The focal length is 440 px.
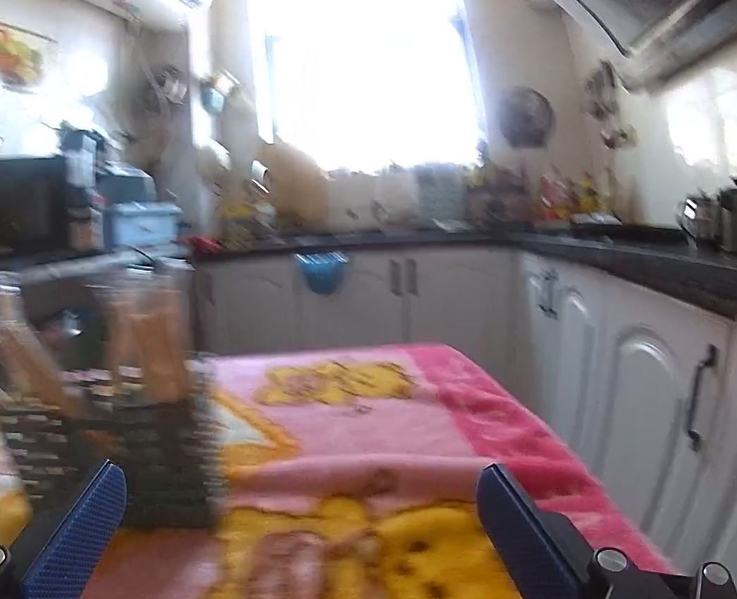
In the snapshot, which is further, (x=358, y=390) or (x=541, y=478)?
(x=358, y=390)

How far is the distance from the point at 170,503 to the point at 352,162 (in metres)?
2.130

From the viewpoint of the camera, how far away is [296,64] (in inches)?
86.28

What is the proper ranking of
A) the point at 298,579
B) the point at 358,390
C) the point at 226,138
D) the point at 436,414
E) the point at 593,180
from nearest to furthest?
the point at 298,579
the point at 436,414
the point at 358,390
the point at 593,180
the point at 226,138

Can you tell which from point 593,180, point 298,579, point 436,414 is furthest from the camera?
point 593,180

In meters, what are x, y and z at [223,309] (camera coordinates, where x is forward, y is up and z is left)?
(1.721, -0.035, 0.593)

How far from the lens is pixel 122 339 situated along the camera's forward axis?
242 mm

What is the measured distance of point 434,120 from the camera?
213.4 cm

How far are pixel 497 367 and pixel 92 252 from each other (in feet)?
4.829

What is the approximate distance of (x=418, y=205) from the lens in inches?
81.98

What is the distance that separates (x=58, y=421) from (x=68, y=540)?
0.240 m

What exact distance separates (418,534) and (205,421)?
169 millimetres

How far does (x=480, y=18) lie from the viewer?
1.925 m

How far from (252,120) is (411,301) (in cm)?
134.6

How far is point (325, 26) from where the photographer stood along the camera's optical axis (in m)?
2.147

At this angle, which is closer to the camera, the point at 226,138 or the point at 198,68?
the point at 198,68

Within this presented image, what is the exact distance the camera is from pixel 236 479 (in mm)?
339

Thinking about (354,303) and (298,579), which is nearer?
(298,579)

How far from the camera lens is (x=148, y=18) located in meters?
1.564

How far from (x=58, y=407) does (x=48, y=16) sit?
6.194ft

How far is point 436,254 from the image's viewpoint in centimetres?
157.8

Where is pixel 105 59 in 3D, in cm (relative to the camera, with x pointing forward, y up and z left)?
(152.8, 117.9, 115.2)

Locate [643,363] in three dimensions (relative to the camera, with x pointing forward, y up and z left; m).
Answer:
(0.572, -0.083, -0.432)
